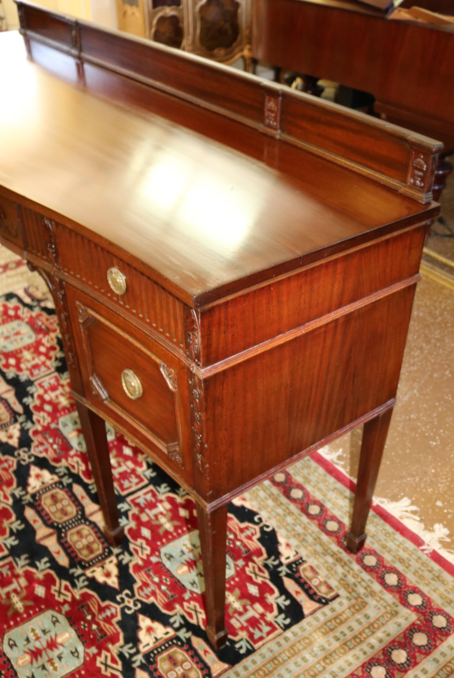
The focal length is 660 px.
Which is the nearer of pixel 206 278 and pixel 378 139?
pixel 206 278

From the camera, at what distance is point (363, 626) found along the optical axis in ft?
5.87

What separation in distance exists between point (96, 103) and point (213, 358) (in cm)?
109

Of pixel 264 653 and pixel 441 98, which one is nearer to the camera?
pixel 264 653

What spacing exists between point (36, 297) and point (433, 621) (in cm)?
223

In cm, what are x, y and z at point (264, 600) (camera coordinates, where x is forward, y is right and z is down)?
(186, 11, 73)

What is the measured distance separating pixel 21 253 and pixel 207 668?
116 centimetres

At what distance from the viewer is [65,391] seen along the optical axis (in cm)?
265

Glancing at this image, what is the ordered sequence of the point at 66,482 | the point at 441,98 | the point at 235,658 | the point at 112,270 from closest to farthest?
the point at 112,270
the point at 235,658
the point at 66,482
the point at 441,98

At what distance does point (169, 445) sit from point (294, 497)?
0.88m

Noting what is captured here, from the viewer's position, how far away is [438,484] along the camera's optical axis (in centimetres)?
221

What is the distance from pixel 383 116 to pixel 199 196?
216 centimetres

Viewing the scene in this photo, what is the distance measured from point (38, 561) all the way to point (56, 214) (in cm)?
116

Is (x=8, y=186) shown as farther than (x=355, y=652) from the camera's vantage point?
No

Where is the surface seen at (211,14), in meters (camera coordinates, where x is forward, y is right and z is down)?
(5.05, -0.11, -2.47)

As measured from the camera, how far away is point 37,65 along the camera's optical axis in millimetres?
2270

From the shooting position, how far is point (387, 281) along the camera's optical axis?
4.65 ft

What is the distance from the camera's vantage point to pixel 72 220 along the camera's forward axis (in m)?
1.29

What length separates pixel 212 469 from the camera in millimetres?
1342

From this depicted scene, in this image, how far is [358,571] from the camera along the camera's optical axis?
194 centimetres

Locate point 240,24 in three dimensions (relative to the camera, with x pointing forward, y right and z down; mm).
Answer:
(5246, 108, -2487)

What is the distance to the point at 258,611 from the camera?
1.83 m

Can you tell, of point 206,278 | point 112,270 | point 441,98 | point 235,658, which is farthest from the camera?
point 441,98
